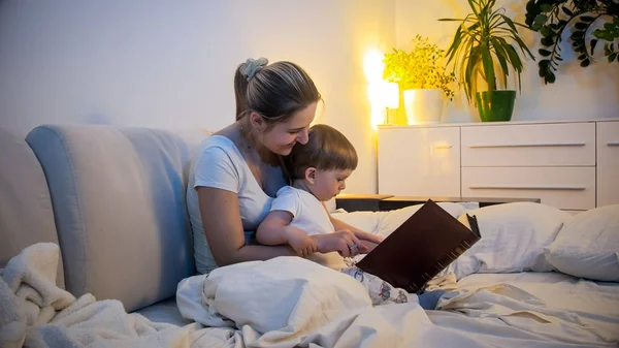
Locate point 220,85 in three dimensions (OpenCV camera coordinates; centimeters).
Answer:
(-33, -33, 236)

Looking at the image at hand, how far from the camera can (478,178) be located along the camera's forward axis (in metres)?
3.86

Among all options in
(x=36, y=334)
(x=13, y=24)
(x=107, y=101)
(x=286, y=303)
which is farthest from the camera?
(x=107, y=101)

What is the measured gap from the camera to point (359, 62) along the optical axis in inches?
152

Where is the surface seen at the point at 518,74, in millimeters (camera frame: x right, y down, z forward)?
(1357, -643, 4152)

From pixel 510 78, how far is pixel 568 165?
0.85 m

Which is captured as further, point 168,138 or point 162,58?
point 162,58

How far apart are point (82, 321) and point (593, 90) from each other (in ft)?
12.4

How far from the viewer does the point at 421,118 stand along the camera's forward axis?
161 inches

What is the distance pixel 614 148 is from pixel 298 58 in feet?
6.09

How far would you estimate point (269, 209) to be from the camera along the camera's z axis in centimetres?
160

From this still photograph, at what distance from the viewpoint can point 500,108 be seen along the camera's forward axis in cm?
397

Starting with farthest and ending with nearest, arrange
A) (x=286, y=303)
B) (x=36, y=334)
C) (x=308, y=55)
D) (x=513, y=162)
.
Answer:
(x=513, y=162) > (x=308, y=55) > (x=286, y=303) > (x=36, y=334)

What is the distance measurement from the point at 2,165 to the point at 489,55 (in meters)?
3.36

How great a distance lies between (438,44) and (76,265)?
3655 mm

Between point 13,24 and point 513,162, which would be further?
point 513,162

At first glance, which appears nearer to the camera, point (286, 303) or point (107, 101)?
point (286, 303)

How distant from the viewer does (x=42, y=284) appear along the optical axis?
1.03m

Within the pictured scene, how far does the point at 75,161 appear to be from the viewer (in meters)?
1.29

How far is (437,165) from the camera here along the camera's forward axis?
392 centimetres

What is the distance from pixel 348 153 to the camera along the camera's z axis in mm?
1642

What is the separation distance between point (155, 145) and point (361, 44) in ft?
8.29

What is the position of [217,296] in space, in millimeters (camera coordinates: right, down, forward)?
(-176, 234, 1219)
